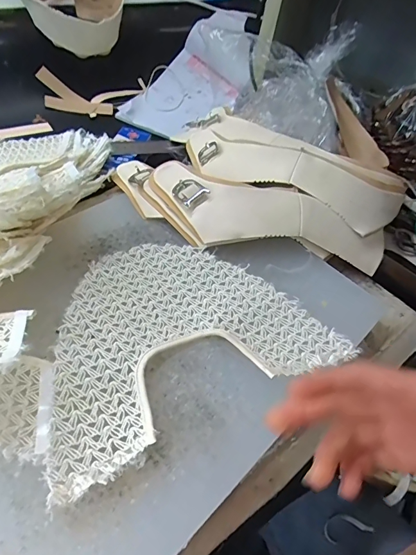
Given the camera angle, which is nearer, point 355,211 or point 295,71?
point 355,211

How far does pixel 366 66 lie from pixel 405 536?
2.658ft

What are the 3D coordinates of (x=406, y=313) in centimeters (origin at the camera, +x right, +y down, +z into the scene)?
(18.9, 3.4, 37.8)

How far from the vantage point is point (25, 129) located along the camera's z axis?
0.527 meters

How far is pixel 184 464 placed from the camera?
0.793ft

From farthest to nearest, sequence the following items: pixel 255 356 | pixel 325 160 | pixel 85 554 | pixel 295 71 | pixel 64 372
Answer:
pixel 295 71, pixel 325 160, pixel 255 356, pixel 64 372, pixel 85 554

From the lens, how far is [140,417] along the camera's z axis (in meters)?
0.246

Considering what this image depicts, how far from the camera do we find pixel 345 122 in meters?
0.514

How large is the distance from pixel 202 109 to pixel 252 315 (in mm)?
438

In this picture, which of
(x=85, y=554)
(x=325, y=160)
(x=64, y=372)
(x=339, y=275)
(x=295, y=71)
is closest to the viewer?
(x=85, y=554)

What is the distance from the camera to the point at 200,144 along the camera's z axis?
466 millimetres

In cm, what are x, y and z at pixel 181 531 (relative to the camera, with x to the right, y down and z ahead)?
(-1.5, 14.2, 22.2)

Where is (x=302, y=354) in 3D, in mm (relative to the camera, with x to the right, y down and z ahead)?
(71, 59, 300)

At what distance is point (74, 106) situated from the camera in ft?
1.879

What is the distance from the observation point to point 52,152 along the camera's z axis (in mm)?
455

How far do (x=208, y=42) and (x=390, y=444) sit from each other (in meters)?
0.498

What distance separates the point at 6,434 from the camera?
0.232m

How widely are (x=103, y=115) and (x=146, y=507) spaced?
52.5 cm

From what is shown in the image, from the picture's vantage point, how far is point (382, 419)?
0.746 ft

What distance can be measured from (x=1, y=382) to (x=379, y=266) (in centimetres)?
35.5

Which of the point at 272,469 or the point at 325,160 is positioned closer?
the point at 272,469

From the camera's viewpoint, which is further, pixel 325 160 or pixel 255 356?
pixel 325 160

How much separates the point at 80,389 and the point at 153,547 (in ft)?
0.324
